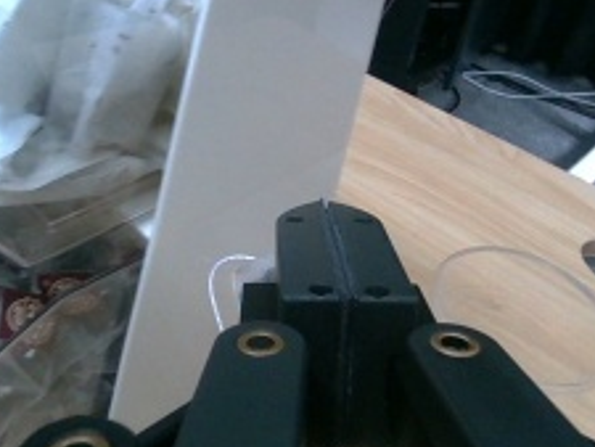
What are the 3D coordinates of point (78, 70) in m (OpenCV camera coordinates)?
(-0.053, -0.037, 0.137)

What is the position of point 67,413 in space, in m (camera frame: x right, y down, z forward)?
(-0.083, 0.069, 0.203)

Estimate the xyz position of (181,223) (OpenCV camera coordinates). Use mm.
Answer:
(-36, 0, 177)

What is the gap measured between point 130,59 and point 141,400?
0.136 m

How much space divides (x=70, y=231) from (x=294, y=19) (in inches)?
3.47

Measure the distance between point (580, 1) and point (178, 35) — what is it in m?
2.122

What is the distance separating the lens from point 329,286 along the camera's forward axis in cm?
8.5

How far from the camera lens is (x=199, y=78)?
149 millimetres

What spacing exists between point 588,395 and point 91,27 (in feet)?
0.997

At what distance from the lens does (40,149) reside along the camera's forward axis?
139 millimetres

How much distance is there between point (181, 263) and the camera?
0.618 feet

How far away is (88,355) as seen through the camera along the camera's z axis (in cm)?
19.7

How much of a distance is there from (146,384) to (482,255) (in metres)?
0.253

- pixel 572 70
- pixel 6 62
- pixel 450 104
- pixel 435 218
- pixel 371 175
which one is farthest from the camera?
pixel 572 70

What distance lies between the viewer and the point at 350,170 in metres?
0.442

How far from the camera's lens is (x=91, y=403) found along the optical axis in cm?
20.7

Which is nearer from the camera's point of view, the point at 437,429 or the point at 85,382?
the point at 437,429

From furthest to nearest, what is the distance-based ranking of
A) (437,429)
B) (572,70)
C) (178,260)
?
(572,70)
(178,260)
(437,429)

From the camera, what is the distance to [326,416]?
8.4 cm

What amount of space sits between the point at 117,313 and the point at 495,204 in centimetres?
31.9

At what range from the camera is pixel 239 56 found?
156 mm

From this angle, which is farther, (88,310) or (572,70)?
(572,70)

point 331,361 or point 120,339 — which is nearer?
point 331,361
